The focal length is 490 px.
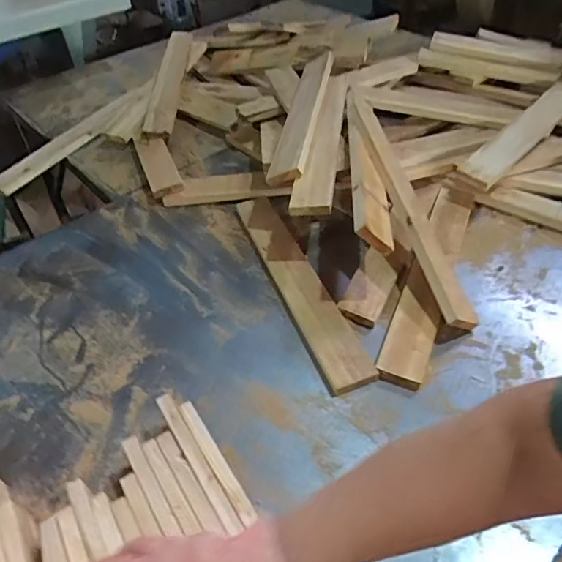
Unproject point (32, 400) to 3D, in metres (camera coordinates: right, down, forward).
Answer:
(-0.386, 0.186, 0.769)

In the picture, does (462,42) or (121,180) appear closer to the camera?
(121,180)

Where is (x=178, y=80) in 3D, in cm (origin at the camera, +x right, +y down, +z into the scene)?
(-33.5, -65.6, 162.3)

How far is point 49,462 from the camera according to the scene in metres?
0.694

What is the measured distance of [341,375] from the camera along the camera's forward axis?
743 mm

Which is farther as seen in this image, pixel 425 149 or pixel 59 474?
pixel 425 149

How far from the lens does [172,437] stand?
0.631 meters

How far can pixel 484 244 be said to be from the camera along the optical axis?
3.287ft

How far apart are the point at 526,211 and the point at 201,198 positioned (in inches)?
27.44

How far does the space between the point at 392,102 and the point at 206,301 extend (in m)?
0.741

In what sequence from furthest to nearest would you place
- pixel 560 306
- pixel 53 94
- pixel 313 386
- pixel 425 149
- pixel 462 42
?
1. pixel 53 94
2. pixel 462 42
3. pixel 425 149
4. pixel 560 306
5. pixel 313 386

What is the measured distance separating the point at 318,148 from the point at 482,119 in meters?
0.498

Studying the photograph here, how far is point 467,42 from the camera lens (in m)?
1.426

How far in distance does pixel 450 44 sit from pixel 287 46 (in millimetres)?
501

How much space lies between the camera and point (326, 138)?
1028mm

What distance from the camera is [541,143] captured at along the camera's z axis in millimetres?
1171

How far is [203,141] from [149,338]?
0.666 m

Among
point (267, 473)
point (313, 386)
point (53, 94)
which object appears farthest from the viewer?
point (53, 94)

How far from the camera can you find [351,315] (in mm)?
843

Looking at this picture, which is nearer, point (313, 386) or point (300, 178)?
point (313, 386)

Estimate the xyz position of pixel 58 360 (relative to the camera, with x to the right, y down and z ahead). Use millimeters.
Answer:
(-370, 132, 822)

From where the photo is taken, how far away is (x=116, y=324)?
2.863 ft

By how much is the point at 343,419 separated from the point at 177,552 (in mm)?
375
